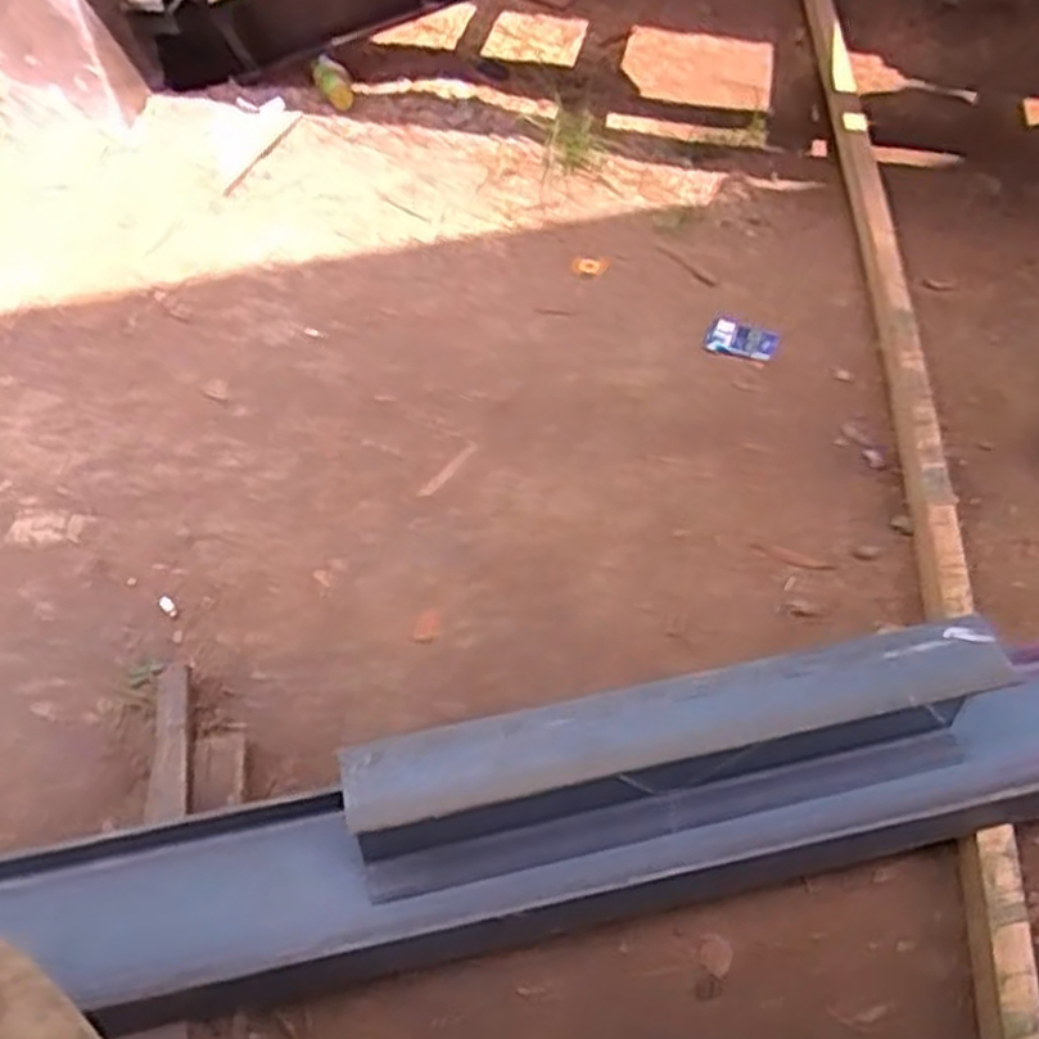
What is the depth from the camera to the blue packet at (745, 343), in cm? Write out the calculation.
Opposite edges: (705, 331), (776, 352)
True span parallel to the image plane ≈ 11.2 cm
Apparent span = sqrt((776 - 705)^2 + (352 - 331)^2) = 74 px
Focal length ≈ 1030 px
Depth = focal length * true span / apparent span = 1030 * 11.2 / 74 = 155.9 cm
